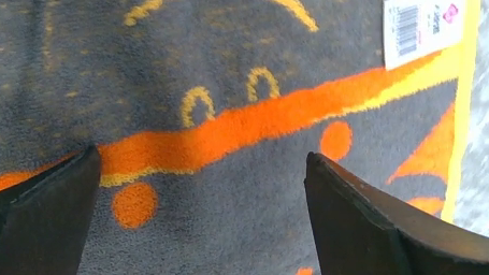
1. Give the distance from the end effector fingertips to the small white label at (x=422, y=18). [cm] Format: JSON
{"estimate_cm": 12.0}
